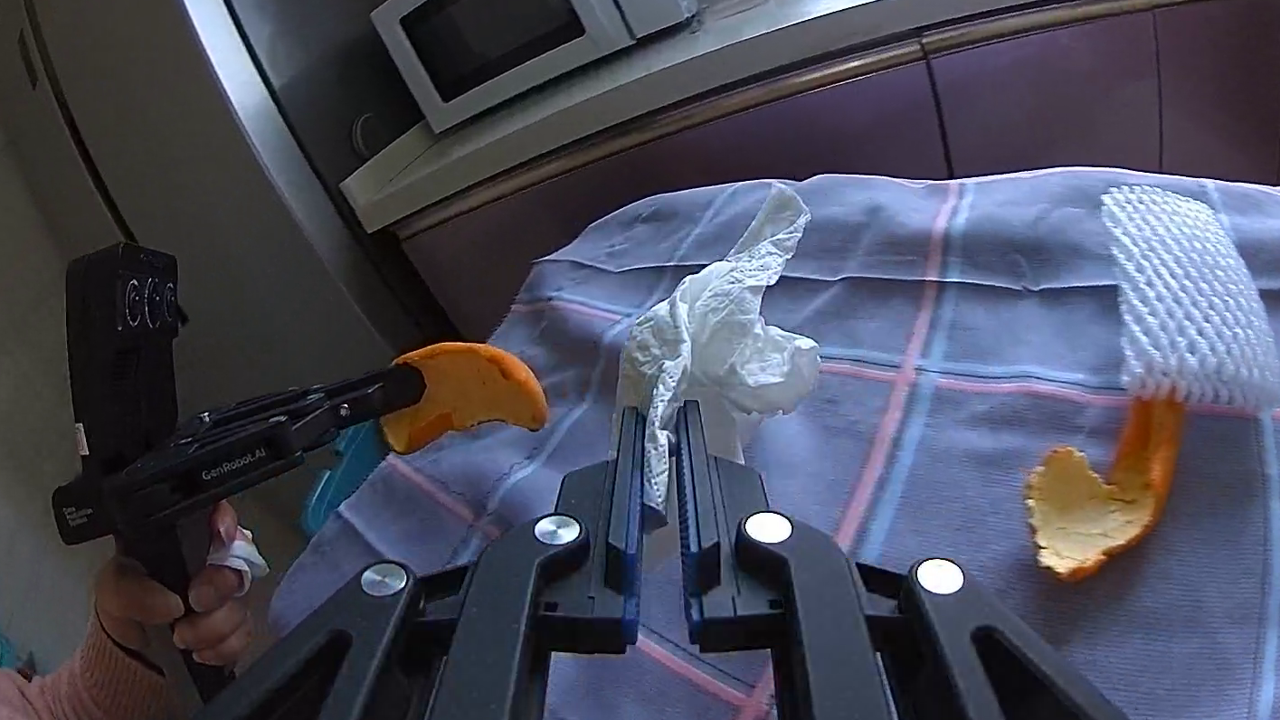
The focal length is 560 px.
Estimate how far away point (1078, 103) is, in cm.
49.5
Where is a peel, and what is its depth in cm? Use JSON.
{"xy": [471, 381], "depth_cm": 21.3}
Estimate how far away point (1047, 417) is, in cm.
17.7
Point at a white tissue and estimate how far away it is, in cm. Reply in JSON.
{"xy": [703, 345], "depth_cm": 13.5}
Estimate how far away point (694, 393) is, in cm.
13.2
